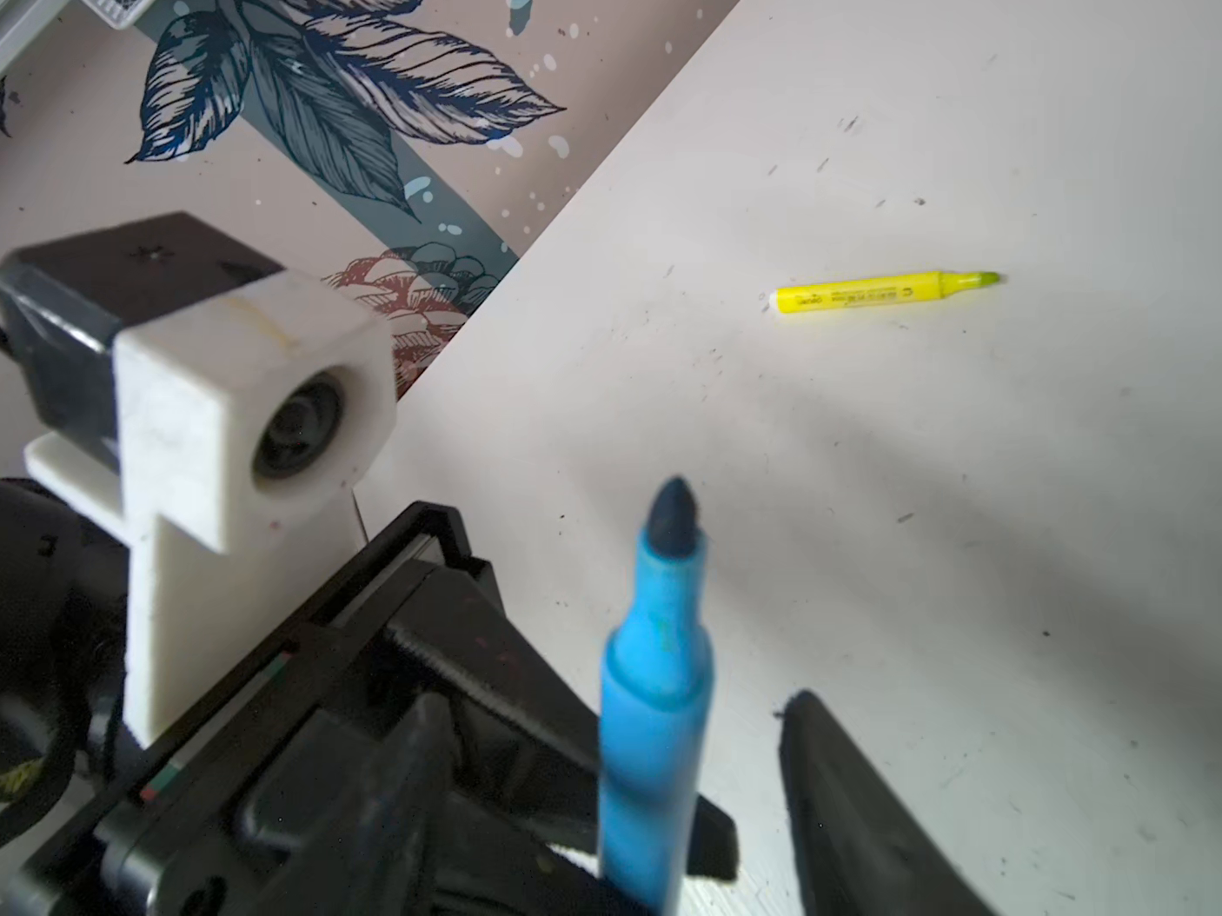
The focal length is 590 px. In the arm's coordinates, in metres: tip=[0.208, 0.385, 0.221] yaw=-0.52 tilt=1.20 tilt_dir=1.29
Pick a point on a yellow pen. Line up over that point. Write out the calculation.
Yellow pen: at (935, 283)
Spot straight below the gripper: (877, 810)
Offset right in the image ≈ 0.094 m
Offset up in the image ≈ 0.220 m
Image right, in the arm's axes = (cos(yaw), sin(yaw)) = (cos(-0.52), sin(-0.52)) = (0.868, -0.497)
Image up, in the arm's axes = (-sin(yaw), cos(yaw)) = (0.497, 0.868)
Move = offset right · image right + offset up · image up = 0.094 · (0.868, -0.497) + 0.220 · (0.497, 0.868) = (0.191, 0.144) m
New position = tip + move = (0.208, 0.385) + (0.191, 0.144) = (0.399, 0.529) m
Distance to move = √(0.191² + 0.144²) = 0.239 m
Lined up before the move (within 0.02 m)? 0.239 ≥ 0.02, so no
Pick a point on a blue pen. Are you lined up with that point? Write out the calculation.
Blue pen: at (657, 660)
Spot straight below the gripper: (877, 810)
Offset right in the image ≈ 0.022 m (as if seen from straight overhead; perspective puts the point's pixel left of the landing spot)
Offset up in the image ≈ 0.000 m
Image right, in the arm's axes = (cos(yaw), sin(yaw)) = (cos(-0.52), sin(-0.52)) = (0.868, -0.497)
Image up, in the arm's axes = (-sin(yaw), cos(yaw)) = (0.497, 0.868)
Move = offset right · image right + offset up · image up = 0.022 · (0.868, -0.497) + 0.000 · (0.497, 0.868) = (0.019, -0.011) m
New position = tip + move = (0.208, 0.385) + (0.019, -0.011) = (0.227, 0.374) m
Distance to move = √(0.019² + (-0.011)²) = 0.022 m
Lined up (within 0.02 m)? 0.022 ≥ 0.02, so no
